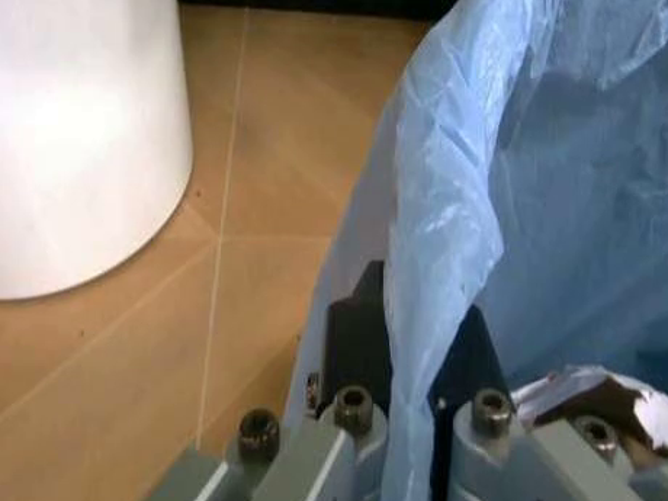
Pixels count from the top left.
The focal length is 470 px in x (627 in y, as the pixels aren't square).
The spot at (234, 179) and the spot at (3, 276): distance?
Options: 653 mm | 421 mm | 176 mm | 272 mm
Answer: 272 mm
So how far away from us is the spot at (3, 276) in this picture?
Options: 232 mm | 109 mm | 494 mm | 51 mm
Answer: 494 mm
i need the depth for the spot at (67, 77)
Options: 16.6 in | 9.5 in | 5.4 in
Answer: 16.6 in
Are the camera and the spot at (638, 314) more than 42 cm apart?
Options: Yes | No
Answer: No
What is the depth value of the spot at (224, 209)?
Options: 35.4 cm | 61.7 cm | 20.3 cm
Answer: 61.7 cm
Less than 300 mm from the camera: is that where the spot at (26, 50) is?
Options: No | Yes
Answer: No
